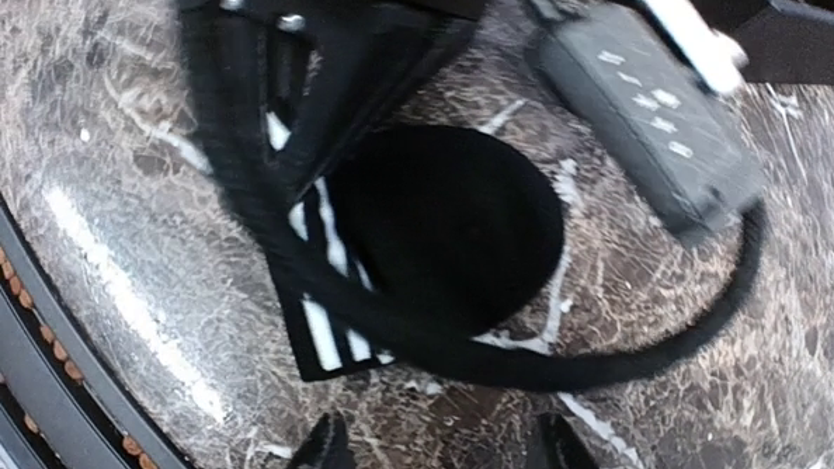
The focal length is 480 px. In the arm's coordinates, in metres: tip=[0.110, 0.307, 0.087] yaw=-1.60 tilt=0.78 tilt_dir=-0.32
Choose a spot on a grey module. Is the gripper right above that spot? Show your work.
Grey module: pixel (639, 80)
Where the gripper would land: (378, 387)
Error right in the image ≈ 0.030 m
Error up in the image ≈ 0.061 m
Image right, in the arm's axes = (cos(yaw), sin(yaw)) = (cos(-1.60), sin(-1.60)) = (-0.029, -1.000)
Image up, in the arm's axes = (-sin(yaw), cos(yaw)) = (1.000, -0.029)
Move = error right × image right + error up × image up = 0.030 × (-0.029, -1.000) + 0.061 × (1.000, -0.029) = (0.060, -0.032) m
Goal = tip + move = (0.110, 0.307) + (0.060, -0.032) = (0.170, 0.275) m
Length of the move = √(0.060² + (-0.032)²) = 0.068 m
Lined up (within 0.02 m)? 0.068 ≥ 0.02, so no
